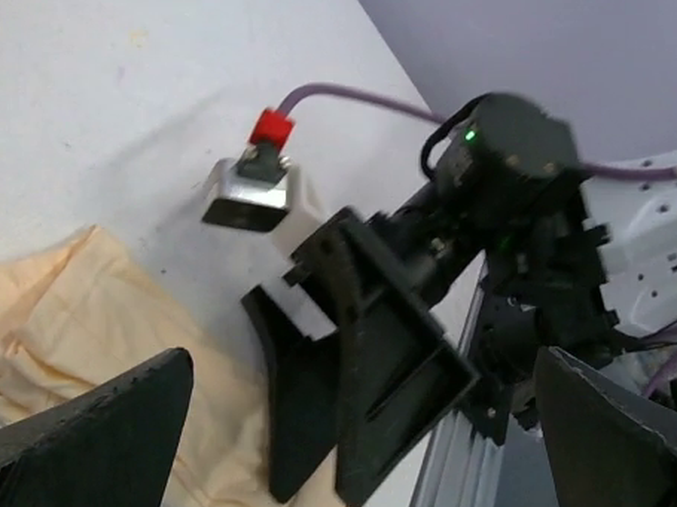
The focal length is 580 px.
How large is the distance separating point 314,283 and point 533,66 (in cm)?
51.9

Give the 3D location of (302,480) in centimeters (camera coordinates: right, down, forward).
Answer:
(-1.9, 12.7, 32.6)

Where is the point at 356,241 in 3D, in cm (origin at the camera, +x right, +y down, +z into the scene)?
(0.9, -0.5, 26.1)

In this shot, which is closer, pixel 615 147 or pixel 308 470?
pixel 308 470

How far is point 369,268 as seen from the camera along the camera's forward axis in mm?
264

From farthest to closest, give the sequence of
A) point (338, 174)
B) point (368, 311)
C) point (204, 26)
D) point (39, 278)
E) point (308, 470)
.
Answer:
point (338, 174)
point (204, 26)
point (308, 470)
point (39, 278)
point (368, 311)

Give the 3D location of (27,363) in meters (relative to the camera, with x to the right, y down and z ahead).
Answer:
(-0.135, 0.048, 0.266)

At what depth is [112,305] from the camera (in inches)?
12.09

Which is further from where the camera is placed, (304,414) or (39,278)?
(304,414)

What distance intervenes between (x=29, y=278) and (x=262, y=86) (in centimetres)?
26.3

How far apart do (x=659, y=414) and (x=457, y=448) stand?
1.410 ft

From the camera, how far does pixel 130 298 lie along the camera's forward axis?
0.318 m

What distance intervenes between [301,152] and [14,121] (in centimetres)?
22.4

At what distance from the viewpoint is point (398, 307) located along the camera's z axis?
26.8cm

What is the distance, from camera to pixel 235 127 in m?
0.446

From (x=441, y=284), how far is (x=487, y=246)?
0.036 metres

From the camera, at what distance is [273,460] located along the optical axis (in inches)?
12.78

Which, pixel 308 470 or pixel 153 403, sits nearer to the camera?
pixel 153 403

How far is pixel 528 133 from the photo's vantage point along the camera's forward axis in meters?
0.301

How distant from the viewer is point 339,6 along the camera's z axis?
648 millimetres

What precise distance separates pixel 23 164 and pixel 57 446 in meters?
0.263

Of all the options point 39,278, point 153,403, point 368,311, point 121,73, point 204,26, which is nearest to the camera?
point 153,403

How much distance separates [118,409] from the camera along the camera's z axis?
0.360 ft
